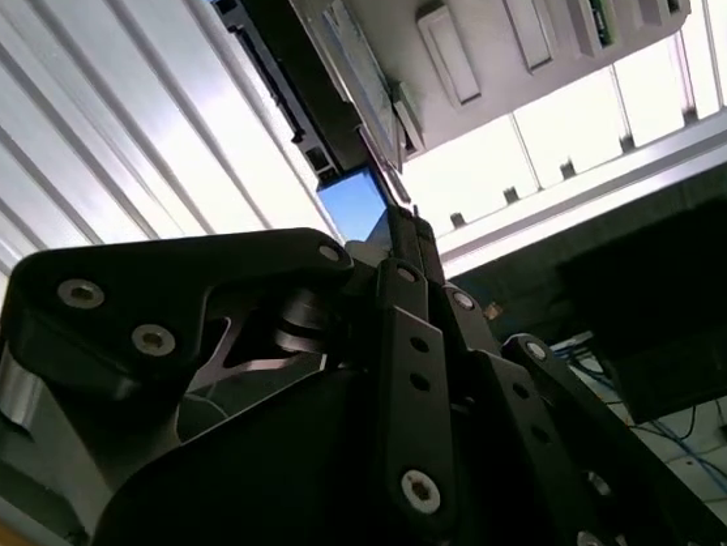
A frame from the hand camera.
Prompt: I want the depth gap: how far behind the point at (465, 486) is the point at (683, 39)? No need to be exact.
Response: 22 centimetres

Prompt: how much further back is the point at (535, 224) compared to the point at (78, 34)
No need to be exact.
Response: 6 centimetres

Prompt: what depth is the point at (313, 446) at
No need to be exact.
Response: 7 centimetres

Prompt: Range to the point at (533, 174)? No need to be exact.
Response: 34 centimetres

Prompt: How far away does the point at (646, 378) sit from the point where this was shot? No need to be exact.
Response: 105 centimetres

Prompt: Based on this photo, what's the distance between the point at (465, 486) and the point at (646, 378)? No need to be exact.
Response: 114 centimetres

